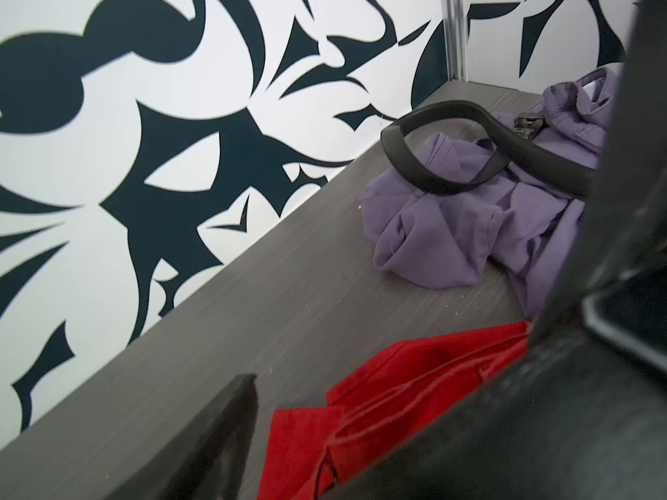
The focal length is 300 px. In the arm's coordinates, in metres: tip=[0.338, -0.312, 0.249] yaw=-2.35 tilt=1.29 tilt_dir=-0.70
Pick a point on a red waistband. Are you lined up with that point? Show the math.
Red waistband: at (373, 410)
Going straight down, the gripper lands at: (443, 495)
Error right in the image ≈ 0.006 m (measured in the arm's xy plane; from this camera angle, the point appears left of the landing spot)
Error up in the image ≈ -0.009 m (measured in the arm's xy plane; from this camera angle, the point appears above the landing spot)
Image right, in the arm's axes = (cos(yaw), sin(yaw)) = (cos(-2.35), sin(-2.35)) = (-0.703, -0.711)
Image up, in the arm's axes = (-sin(yaw), cos(yaw)) = (0.711, -0.703)
Move = error right × image right + error up × image up = 0.006 × (-0.703, -0.711) + (-0.009) × (0.711, -0.703) = (-0.011, 0.002) m
New position = tip + move = (0.338, -0.312) + (-0.011, 0.002) = (0.327, -0.310) m
Length of the move = √((-0.011)² + 0.002²) = 0.011 m
Lined up (within 0.02 m)? 0.011 < 0.02, so yes
